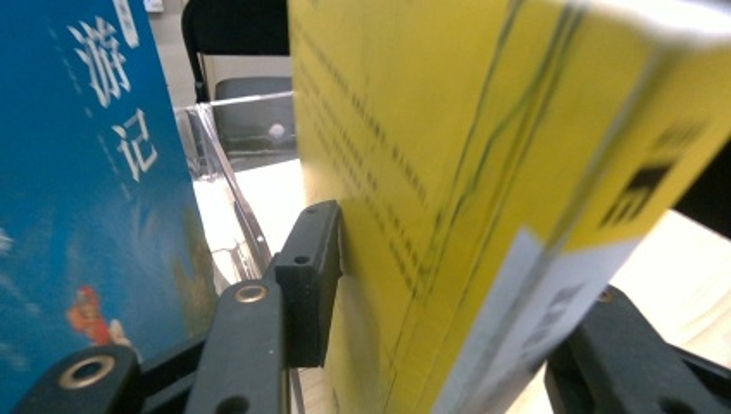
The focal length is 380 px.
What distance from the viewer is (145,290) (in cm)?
13.2

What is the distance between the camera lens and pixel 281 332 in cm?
6.1

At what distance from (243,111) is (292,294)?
0.504 feet

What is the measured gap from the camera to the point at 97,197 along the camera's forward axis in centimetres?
11.2

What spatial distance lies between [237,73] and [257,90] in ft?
0.46

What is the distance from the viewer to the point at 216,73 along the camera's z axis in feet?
3.87

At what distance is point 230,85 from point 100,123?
1135 mm

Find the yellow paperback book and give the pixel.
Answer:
(481,173)

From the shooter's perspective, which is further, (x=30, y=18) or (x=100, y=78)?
(x=100, y=78)

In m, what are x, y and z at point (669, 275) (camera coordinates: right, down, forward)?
(0.274, 0.061, 0.334)

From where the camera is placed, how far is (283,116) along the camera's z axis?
0.22 m

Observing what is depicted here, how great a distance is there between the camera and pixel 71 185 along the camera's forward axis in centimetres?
9.9

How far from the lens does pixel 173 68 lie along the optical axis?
4.065 ft

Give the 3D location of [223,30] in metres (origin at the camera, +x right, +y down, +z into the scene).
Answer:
(-0.313, -0.389, 0.817)

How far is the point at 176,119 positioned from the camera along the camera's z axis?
0.617ft

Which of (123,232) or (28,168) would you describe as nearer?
(28,168)

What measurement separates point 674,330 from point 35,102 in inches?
15.48

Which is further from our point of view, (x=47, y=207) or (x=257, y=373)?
(x=47, y=207)
